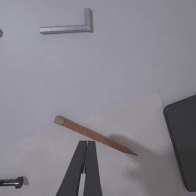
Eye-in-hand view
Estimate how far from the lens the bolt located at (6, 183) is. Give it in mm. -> 207 millimeters.
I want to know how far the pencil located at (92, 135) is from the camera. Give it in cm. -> 19.6 centimeters.
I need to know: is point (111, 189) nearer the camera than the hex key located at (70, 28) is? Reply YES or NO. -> NO.
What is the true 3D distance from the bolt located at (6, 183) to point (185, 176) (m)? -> 0.258 meters.
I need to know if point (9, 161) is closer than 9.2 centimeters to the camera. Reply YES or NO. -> NO.
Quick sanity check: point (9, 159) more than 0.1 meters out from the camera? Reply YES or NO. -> YES.
